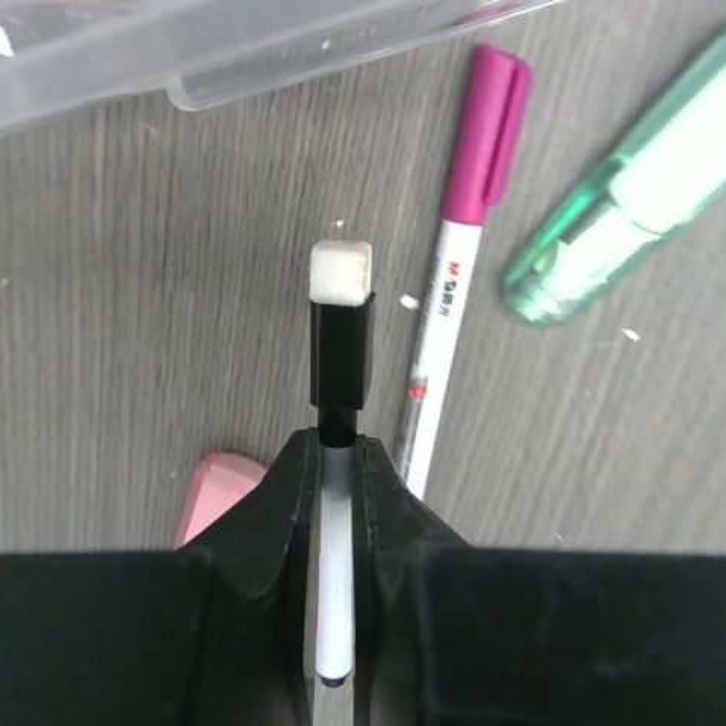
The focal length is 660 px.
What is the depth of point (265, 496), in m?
0.10
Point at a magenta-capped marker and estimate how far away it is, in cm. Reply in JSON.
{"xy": [501, 71], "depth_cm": 15.0}
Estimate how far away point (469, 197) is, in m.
0.16
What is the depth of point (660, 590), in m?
0.03
